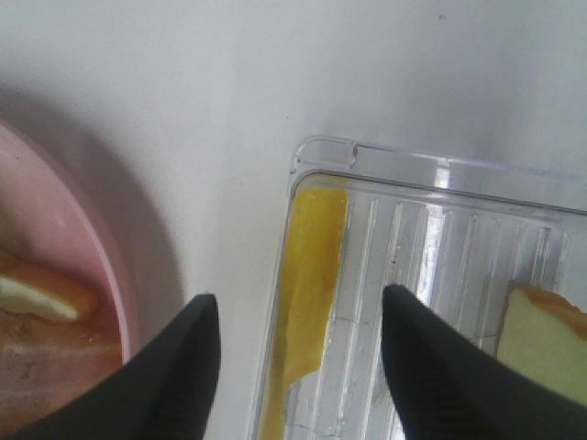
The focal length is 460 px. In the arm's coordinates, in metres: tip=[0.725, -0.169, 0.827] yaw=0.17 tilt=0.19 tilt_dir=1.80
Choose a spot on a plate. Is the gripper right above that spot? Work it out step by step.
Plate: pixel (51, 225)
Going straight down, the gripper lands at: (291, 241)
Error right in the image ~ -0.099 m
Error up in the image ~ 0.009 m
Image right, in the arm's axes = (cos(yaw), sin(yaw)) = (cos(0.17), sin(0.17)) = (0.986, 0.169)
Image up, in the arm's axes = (-sin(yaw), cos(yaw)) = (-0.169, 0.986)
Move = error right * image right + error up * image up = -0.099 * (0.986, 0.169) + 0.009 * (-0.169, 0.986) = (-0.099, -0.008) m
Goal = tip + move = (0.725, -0.169) + (-0.099, -0.008) = (0.626, -0.177) m
Distance to move = sqrt((-0.099)**2 + (-0.008)**2) = 0.099 m
Lined up (within 0.02 m)? 0.099 >= 0.02, so no
